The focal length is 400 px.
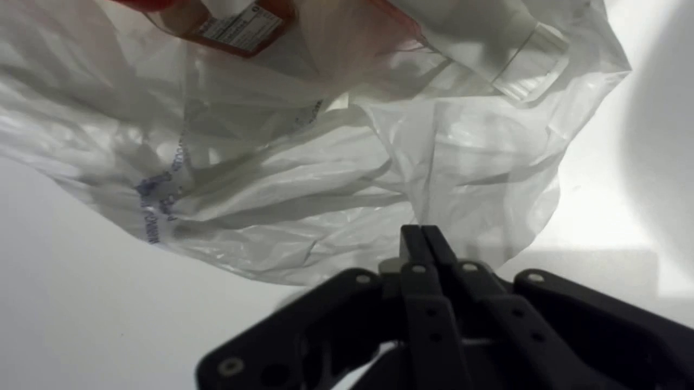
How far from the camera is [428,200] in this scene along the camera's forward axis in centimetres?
21.2

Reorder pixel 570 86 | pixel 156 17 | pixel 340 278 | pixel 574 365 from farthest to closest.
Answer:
pixel 570 86, pixel 156 17, pixel 340 278, pixel 574 365

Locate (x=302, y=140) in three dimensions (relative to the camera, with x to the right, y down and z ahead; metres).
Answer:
(-0.024, -0.030, 0.208)

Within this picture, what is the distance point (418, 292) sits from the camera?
11.0cm

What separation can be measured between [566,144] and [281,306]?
20.8cm

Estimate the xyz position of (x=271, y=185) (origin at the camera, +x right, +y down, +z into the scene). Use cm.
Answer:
(-3.9, -0.6, 20.2)

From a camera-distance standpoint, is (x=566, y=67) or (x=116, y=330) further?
(x=116, y=330)

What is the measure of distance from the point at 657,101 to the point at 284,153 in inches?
7.42

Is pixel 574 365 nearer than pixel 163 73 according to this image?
Yes

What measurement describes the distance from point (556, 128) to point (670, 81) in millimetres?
64

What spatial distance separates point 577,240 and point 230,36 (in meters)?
0.215

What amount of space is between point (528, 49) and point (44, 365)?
466 mm

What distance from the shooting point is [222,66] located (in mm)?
223

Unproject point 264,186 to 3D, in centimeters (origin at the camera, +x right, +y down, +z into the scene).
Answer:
(-4.2, -0.6, 20.2)

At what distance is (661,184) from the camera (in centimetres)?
20.6

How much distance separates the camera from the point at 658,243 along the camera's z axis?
213 millimetres

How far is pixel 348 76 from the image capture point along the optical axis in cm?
21.9

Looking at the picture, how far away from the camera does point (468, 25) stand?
0.167 m

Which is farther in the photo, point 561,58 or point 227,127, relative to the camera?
point 227,127

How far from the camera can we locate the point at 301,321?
0.100 metres

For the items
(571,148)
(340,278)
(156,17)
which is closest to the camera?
(340,278)

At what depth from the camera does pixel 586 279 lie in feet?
0.742

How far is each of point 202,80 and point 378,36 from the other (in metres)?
0.101
